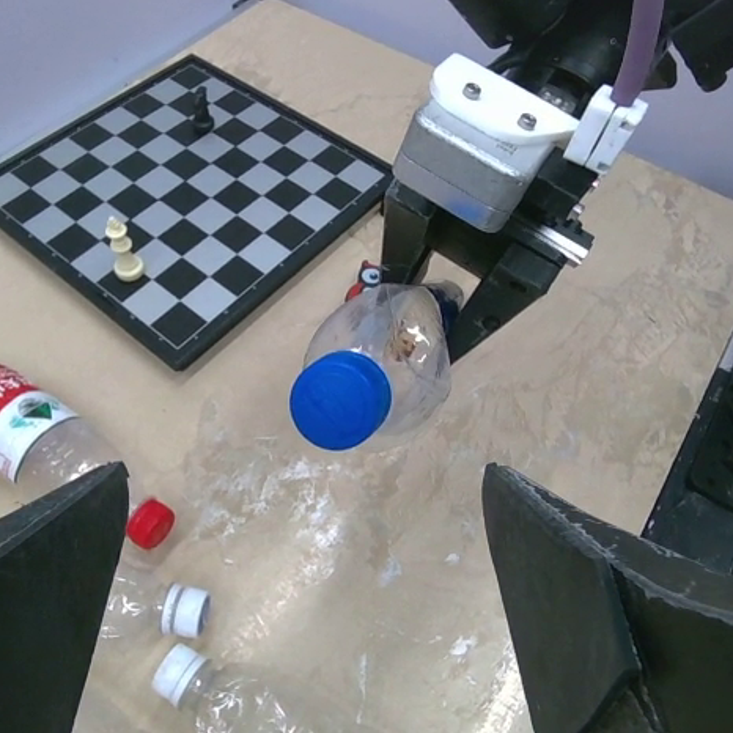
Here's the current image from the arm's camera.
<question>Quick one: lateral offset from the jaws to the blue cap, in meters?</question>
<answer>right 0.009 m</answer>
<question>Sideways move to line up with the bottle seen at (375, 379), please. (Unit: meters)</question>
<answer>right 0.021 m</answer>
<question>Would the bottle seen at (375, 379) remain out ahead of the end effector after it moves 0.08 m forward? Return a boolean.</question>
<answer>false</answer>
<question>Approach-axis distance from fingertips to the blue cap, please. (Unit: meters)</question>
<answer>roughly 0.047 m</answer>
